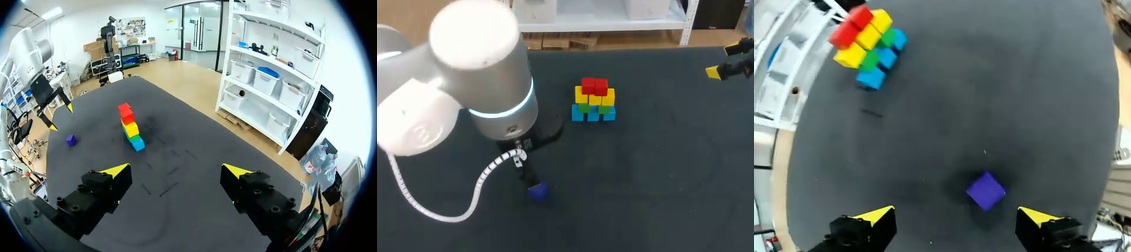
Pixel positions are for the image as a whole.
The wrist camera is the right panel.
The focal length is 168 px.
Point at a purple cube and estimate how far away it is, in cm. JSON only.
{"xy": [985, 190], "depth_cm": 16.3}
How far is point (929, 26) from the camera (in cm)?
24.5
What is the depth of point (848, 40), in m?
0.153
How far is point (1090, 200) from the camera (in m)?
0.159
